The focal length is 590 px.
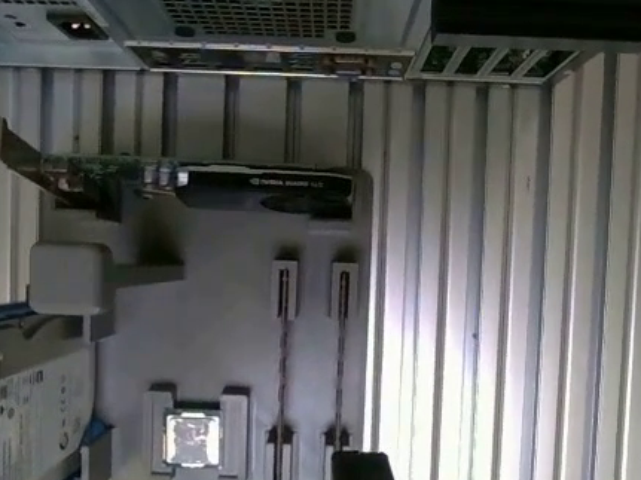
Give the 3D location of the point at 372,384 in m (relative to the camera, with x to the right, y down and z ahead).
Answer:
(0.033, 0.092, 0.370)

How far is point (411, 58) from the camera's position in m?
0.33

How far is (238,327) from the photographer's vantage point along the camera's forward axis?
36.4cm

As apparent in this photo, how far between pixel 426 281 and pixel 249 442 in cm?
15.1

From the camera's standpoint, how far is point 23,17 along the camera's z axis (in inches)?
12.96

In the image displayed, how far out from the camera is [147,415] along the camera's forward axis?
354 millimetres

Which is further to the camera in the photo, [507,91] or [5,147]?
[507,91]

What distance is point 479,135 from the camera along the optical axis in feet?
1.23

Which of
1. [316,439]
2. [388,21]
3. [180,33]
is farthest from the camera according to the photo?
[316,439]

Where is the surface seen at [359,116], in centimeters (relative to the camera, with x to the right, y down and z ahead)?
(2.4, -7.6, 37.5)

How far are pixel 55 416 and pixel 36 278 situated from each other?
11.8 centimetres

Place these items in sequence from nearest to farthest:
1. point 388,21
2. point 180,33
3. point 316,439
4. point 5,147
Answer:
point 5,147 → point 388,21 → point 180,33 → point 316,439

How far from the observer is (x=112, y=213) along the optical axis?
36.1cm

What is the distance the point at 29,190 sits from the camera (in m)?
0.38

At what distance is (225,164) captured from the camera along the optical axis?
0.975 feet

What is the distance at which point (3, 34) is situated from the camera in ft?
1.16

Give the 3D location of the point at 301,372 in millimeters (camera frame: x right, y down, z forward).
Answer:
(-12, 83, 364)

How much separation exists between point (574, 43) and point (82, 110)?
286 millimetres

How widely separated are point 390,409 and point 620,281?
0.17 m

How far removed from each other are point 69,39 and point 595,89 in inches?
12.68

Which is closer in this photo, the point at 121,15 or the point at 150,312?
the point at 121,15

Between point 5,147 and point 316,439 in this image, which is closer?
point 5,147

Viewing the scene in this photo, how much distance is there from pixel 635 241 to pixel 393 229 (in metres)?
0.15
